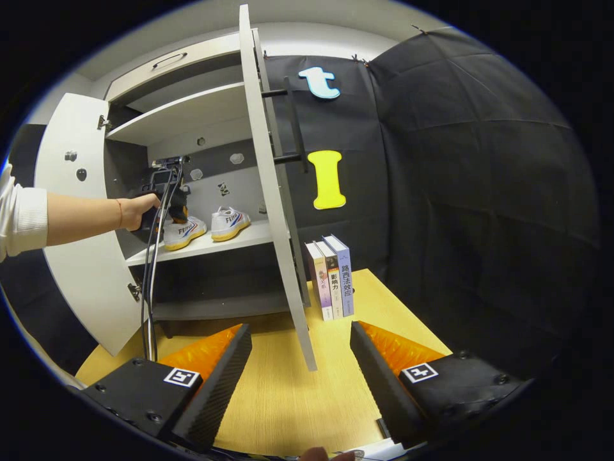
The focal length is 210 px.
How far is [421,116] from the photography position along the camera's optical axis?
2.108 ft

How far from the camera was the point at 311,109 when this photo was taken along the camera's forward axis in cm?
82.1

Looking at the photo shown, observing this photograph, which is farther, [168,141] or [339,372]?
[168,141]

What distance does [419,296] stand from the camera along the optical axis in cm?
86.2

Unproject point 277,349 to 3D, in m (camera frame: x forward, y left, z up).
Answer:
(0.455, 0.074, -0.356)

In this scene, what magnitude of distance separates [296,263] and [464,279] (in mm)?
675

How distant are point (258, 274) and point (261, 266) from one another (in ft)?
0.265

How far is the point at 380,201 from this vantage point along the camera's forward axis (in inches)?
38.97

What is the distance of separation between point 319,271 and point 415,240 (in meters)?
0.586

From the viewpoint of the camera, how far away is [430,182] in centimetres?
72.6

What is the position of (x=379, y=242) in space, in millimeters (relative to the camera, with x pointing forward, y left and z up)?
(1035, -384, -73)

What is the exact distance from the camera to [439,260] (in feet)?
2.424

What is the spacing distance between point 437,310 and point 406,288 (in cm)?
23.9

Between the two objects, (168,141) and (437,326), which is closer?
(168,141)

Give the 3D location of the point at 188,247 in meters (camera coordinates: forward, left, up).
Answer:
(0.455, 0.299, -0.047)

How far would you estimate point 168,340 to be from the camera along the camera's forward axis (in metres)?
0.474

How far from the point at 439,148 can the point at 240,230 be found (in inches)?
31.52

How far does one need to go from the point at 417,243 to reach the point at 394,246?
0.562 ft

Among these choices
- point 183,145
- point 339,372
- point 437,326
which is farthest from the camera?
point 437,326

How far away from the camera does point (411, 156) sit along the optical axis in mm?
785

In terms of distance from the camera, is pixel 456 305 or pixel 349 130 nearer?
pixel 456 305

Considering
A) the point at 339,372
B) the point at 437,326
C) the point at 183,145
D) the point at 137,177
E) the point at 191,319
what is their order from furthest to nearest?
1. the point at 437,326
2. the point at 183,145
3. the point at 137,177
4. the point at 191,319
5. the point at 339,372

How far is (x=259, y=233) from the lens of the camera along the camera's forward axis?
1.617ft
